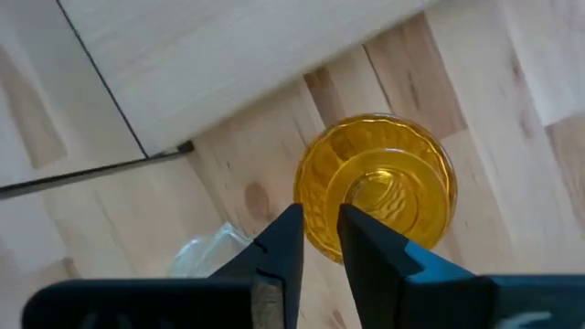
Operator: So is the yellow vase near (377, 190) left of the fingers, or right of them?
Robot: right
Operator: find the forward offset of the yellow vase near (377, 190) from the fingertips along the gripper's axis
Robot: 1.1 centimeters
